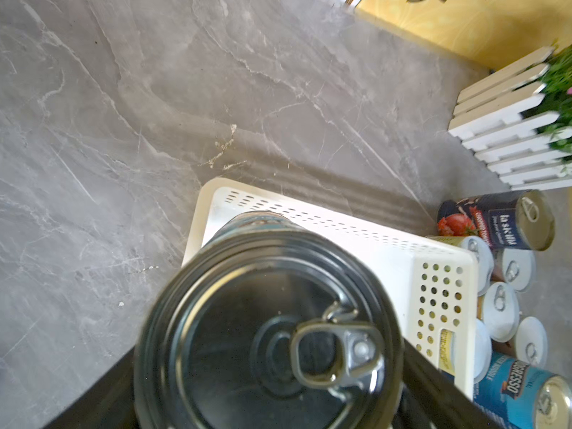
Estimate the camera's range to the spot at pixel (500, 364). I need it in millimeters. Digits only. 334
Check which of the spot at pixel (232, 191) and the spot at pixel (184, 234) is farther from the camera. spot at pixel (184, 234)
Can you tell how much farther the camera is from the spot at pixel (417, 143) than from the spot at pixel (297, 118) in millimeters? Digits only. 83
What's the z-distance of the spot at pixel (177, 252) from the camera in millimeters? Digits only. 260
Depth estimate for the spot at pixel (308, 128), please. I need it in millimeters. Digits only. 336
